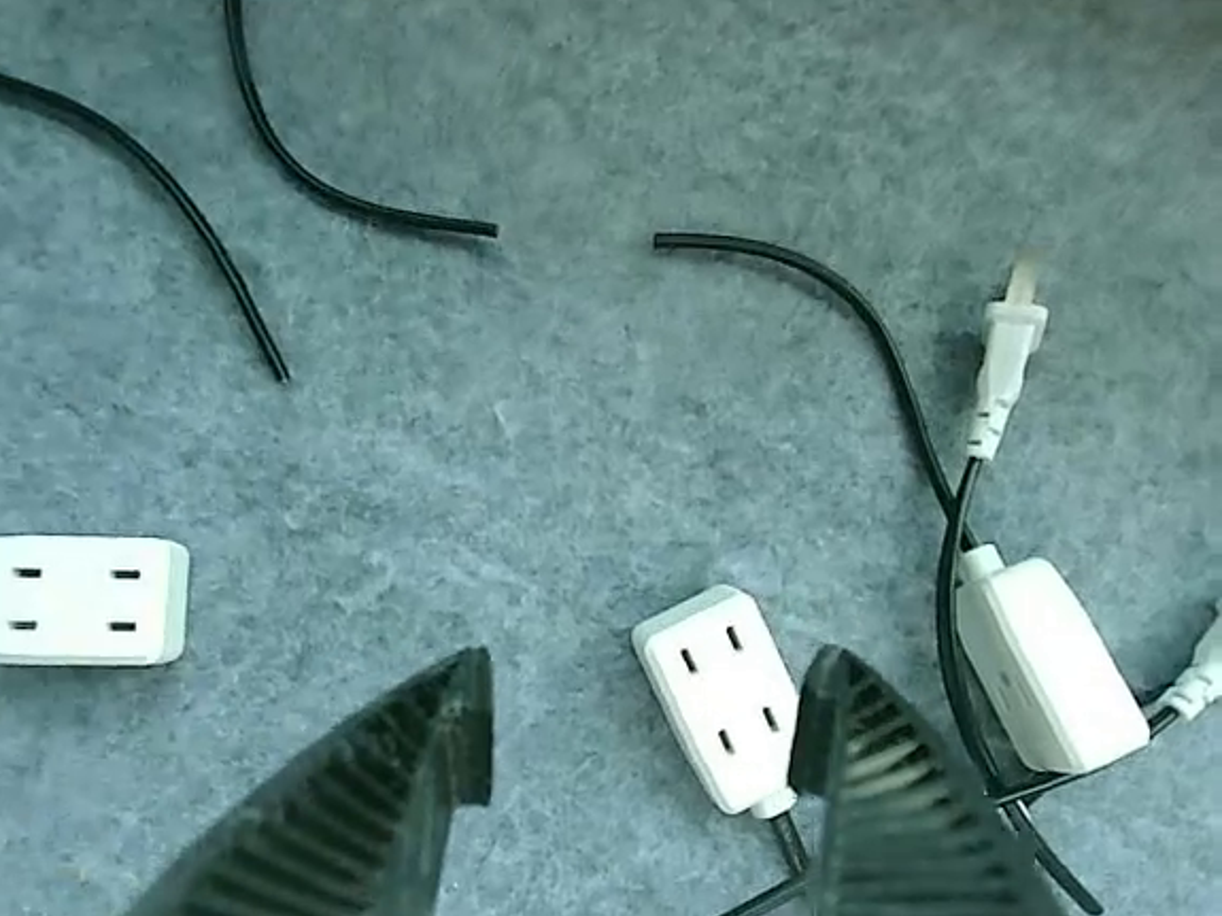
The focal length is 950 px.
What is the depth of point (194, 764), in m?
0.246
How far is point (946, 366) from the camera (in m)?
0.267
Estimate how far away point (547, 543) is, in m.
0.255
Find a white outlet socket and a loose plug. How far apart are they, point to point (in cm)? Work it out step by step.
White outlet socket: pixel (721, 698), depth: about 23.6 cm
Loose plug: pixel (1012, 341), depth: about 24.7 cm
Difference in the image plane: about 11.8 cm
Depth difference = 24.7 - 23.6 = 1.1 cm
Distance = sqrt(difference in the image plane^2 + depth difference^2) = sqrt(11.8^2 + 1.1^2) = 11.9 cm
